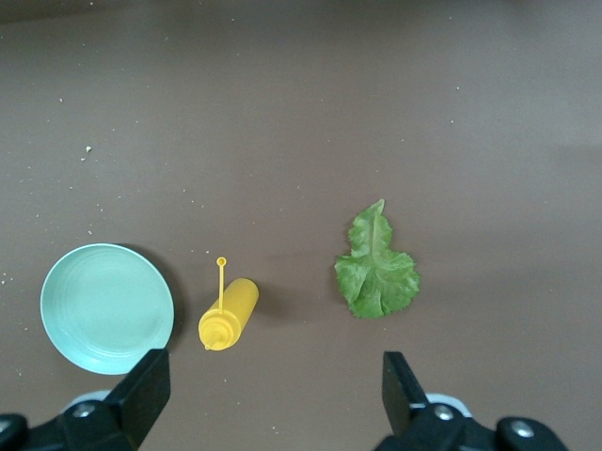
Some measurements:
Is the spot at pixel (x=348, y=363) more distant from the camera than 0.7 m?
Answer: No
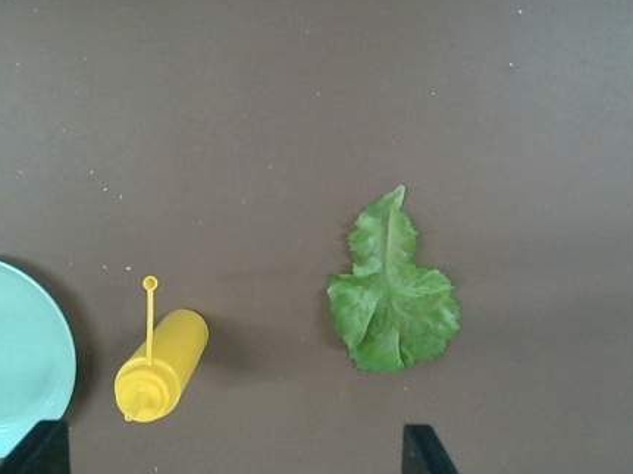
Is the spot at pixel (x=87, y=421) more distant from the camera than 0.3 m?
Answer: Yes
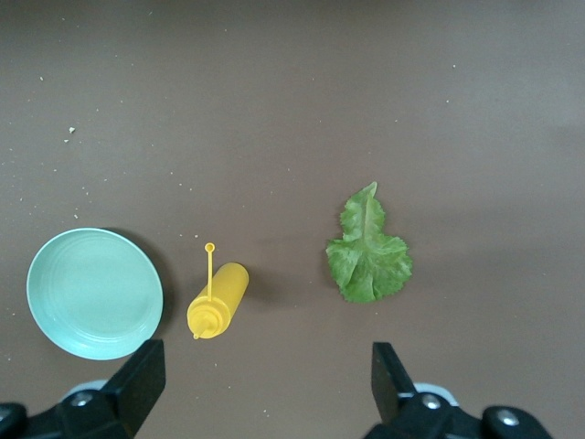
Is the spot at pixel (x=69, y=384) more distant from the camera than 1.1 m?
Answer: No
